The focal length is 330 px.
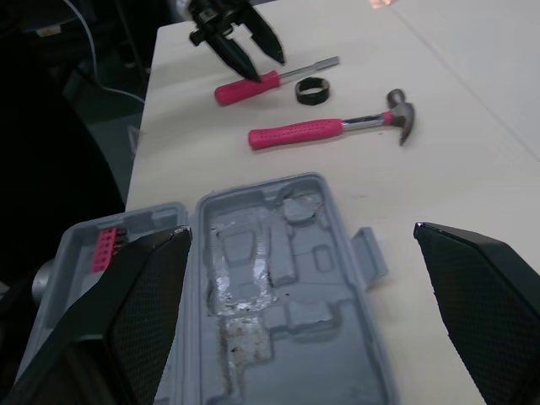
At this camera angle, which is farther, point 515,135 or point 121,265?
point 515,135

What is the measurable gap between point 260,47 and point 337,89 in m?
0.110

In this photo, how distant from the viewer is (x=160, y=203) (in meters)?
0.345

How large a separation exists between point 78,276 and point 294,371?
20.1 centimetres

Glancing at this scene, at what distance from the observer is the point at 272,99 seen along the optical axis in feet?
1.432

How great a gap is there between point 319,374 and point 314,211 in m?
0.132

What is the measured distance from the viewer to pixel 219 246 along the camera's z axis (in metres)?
0.287

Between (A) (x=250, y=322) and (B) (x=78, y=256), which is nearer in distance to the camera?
(A) (x=250, y=322)

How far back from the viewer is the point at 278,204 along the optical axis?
12.16 inches

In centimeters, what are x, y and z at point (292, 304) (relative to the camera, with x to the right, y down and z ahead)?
(1.5, 7.3, 24.4)

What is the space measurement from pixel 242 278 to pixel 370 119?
0.720 ft

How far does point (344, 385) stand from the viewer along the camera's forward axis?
20.8 cm

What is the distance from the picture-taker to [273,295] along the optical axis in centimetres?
25.0

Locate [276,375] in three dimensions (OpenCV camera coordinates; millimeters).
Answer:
(3, 111, 217)

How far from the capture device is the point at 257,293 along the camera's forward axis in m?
0.254

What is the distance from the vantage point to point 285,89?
0.445 metres

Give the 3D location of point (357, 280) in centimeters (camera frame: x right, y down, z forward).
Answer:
(6.2, 5.6, 24.5)

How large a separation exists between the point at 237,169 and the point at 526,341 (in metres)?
0.320

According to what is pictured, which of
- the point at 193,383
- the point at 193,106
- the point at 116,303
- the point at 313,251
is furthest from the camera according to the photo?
the point at 193,106

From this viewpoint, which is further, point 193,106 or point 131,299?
point 193,106

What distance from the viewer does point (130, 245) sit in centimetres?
7.7

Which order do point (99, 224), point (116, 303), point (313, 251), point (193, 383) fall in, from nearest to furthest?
point (116, 303) → point (193, 383) → point (313, 251) → point (99, 224)

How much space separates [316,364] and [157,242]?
17.7cm
